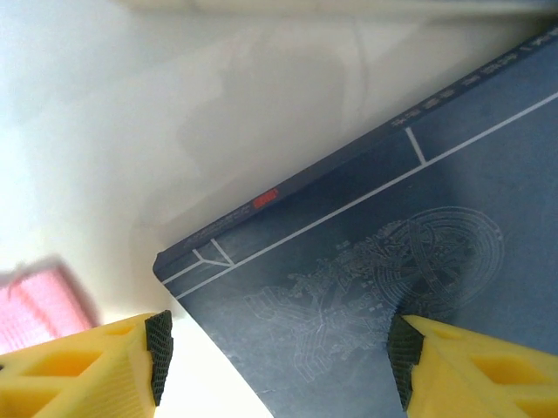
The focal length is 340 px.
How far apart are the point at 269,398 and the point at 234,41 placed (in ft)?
0.314

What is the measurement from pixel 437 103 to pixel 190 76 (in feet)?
0.180

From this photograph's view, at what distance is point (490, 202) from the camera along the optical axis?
77 mm

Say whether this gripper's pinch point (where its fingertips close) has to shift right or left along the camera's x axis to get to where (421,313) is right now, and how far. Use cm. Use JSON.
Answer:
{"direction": "right", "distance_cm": 3.6}

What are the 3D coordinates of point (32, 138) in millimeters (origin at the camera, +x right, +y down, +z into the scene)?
(-61, -17, 84)

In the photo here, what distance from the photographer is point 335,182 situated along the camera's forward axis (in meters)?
0.074

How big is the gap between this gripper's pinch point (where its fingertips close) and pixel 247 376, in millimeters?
17

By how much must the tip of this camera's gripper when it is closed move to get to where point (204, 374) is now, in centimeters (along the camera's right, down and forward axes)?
(-2.4, 1.8, 1.2)

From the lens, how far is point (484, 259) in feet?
0.272

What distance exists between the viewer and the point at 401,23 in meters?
0.076

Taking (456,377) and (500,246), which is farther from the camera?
(500,246)

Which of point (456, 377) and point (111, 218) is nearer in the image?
point (456, 377)

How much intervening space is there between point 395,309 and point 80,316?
0.290ft

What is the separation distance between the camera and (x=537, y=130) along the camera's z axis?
2.76 inches

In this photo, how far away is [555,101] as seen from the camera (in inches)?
2.66

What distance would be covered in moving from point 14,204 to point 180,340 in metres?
0.059

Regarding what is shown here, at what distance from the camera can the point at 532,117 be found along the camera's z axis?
0.226 ft

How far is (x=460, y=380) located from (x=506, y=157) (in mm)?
47

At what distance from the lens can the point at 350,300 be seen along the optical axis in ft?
0.281

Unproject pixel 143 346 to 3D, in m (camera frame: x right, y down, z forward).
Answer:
(-0.030, 0.031, 0.077)

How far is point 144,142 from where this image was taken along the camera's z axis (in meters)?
0.084

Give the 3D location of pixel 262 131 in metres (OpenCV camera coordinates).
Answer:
(-0.004, -0.019, 0.083)

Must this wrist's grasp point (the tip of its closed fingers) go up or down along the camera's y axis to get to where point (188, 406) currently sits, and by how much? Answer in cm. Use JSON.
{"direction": "down", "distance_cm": 3.0}
